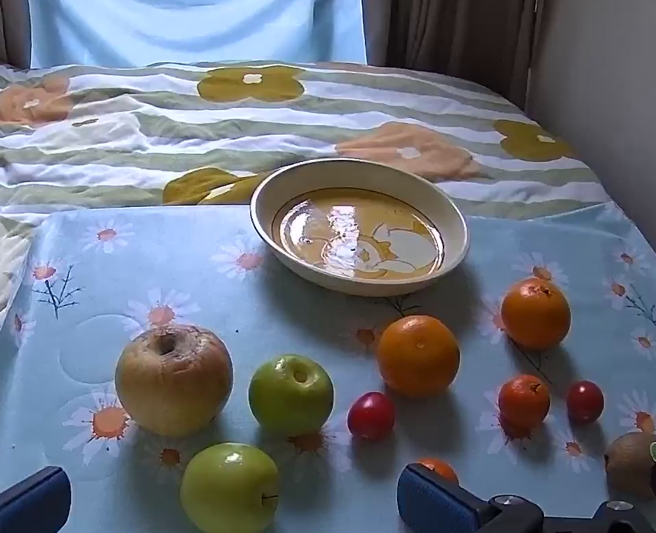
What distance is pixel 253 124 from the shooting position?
1.09 m

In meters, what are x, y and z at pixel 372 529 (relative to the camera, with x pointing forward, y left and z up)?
(0.276, -0.031, -0.154)

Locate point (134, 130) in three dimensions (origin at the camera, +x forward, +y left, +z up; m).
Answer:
(1.046, 0.411, 0.315)

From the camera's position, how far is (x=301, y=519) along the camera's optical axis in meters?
0.28

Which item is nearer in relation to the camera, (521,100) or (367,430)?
(367,430)

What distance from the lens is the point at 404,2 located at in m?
1.50

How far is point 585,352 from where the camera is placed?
0.41 meters

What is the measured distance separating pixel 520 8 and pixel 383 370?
155.1 centimetres

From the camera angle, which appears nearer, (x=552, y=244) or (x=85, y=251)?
(x=85, y=251)

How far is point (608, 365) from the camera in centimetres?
40.6

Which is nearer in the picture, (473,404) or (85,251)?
(473,404)

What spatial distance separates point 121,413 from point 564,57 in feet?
5.07

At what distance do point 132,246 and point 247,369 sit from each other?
0.18 meters

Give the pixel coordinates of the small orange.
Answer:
[438, 469]

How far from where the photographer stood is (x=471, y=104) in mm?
1342

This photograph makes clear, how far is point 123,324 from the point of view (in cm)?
38.0

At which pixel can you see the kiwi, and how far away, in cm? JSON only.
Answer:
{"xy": [633, 464], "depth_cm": 29.6}

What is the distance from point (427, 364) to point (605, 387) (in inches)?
7.31

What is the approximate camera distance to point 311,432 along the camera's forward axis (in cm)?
30.8
